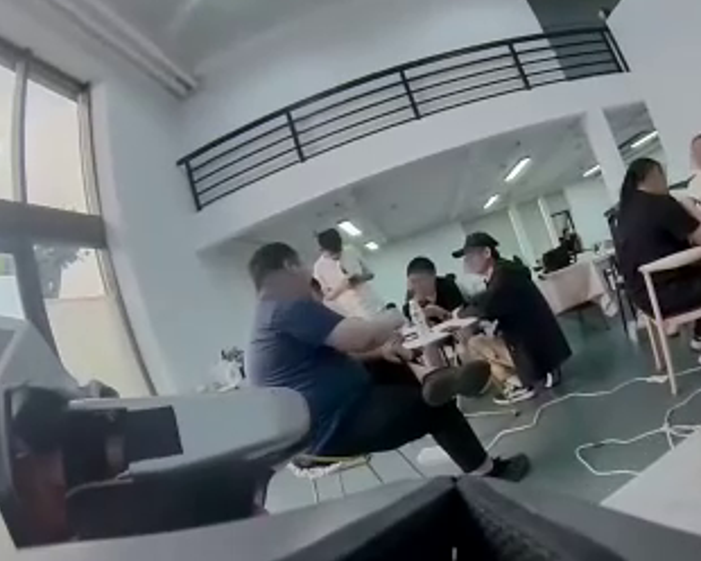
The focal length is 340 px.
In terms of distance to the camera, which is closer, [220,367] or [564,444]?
[564,444]

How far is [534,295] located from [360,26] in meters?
4.43

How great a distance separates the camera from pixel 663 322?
1125 mm

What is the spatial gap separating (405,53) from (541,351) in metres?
4.21

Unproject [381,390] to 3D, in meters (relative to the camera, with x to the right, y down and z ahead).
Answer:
(0.103, 0.410, 1.248)

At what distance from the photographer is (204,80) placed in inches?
186.37

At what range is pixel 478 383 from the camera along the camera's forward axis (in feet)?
3.80

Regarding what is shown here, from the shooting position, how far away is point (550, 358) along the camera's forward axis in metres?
1.64

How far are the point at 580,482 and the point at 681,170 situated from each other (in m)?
4.30

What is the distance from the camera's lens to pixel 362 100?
422.3 cm

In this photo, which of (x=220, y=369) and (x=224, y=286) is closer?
(x=220, y=369)

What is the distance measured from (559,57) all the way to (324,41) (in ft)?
10.44

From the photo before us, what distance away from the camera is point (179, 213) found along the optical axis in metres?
4.45

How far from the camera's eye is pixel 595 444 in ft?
3.75

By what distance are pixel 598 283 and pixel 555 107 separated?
103.03 inches

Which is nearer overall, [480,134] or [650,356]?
[650,356]

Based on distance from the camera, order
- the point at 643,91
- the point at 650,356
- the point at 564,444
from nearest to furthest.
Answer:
the point at 564,444, the point at 650,356, the point at 643,91

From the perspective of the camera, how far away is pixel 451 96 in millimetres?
3996

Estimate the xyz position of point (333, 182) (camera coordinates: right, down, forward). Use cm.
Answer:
(-22.8, -117.2, 415.3)

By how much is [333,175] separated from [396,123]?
1016mm

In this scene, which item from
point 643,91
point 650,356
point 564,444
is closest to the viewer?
point 564,444

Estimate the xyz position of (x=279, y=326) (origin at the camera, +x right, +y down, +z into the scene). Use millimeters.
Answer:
(-256, 161, 1246)

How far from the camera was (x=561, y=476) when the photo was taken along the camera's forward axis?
108.1cm
